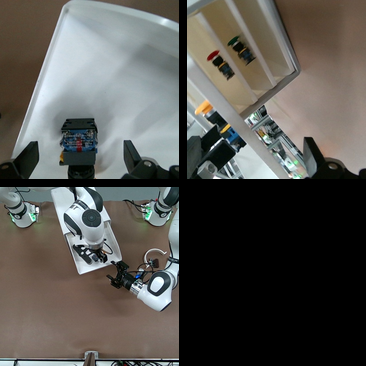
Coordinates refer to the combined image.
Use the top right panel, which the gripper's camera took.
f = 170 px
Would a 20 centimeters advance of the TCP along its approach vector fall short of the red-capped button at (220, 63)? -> Yes
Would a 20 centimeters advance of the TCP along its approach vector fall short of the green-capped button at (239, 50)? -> Yes
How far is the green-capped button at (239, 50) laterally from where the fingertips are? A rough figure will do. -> Left by 5 centimeters
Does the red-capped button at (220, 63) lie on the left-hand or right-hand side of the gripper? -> Left
